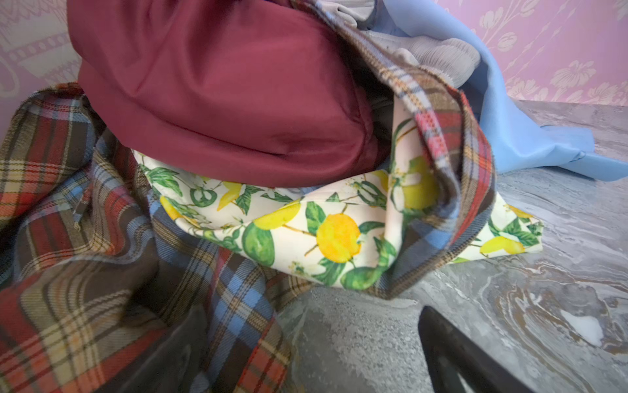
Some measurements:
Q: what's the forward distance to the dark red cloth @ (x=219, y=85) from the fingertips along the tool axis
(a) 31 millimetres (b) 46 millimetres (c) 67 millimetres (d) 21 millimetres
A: c
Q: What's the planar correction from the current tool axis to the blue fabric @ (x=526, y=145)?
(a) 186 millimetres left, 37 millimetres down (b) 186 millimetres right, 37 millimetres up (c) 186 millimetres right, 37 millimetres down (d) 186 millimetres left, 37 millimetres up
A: b
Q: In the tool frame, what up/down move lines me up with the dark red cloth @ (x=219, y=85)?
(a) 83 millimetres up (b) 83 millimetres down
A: a
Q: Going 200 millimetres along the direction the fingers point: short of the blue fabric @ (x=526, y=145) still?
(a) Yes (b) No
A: b
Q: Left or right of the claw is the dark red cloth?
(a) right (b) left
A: b
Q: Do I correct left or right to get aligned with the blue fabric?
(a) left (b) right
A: b
